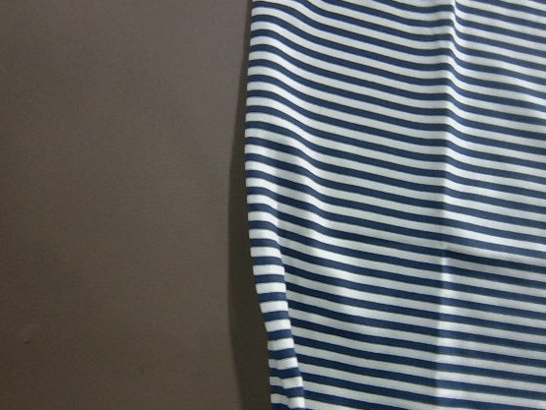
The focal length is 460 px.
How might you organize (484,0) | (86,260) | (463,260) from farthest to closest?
(484,0) > (463,260) > (86,260)

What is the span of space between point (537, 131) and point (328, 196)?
0.104m

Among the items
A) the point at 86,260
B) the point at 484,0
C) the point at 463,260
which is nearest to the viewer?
the point at 86,260

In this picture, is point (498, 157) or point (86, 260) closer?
point (86, 260)

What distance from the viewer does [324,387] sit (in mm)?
174

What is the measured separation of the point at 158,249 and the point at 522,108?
0.563 ft

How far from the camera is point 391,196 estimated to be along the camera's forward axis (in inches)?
7.61

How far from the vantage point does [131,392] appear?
16.8 cm

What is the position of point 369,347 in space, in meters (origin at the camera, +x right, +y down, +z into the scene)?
(0.038, 0.056, 0.180)

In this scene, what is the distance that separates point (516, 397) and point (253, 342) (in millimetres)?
110

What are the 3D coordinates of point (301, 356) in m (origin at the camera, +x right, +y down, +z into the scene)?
(0.011, 0.058, 0.175)

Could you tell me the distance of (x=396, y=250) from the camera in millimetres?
189

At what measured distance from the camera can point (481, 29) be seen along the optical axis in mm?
213

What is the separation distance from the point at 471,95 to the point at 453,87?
1.2cm

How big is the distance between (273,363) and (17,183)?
11.7 cm

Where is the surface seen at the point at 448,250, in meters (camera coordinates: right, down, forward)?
(0.073, 0.019, 0.192)

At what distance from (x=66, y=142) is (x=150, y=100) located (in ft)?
0.117

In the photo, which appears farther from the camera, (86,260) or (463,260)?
(463,260)

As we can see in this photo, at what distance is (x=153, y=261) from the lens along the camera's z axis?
0.175m

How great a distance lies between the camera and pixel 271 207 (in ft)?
0.593

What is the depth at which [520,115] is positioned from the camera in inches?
8.20

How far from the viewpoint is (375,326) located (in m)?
0.182

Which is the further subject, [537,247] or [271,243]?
[537,247]
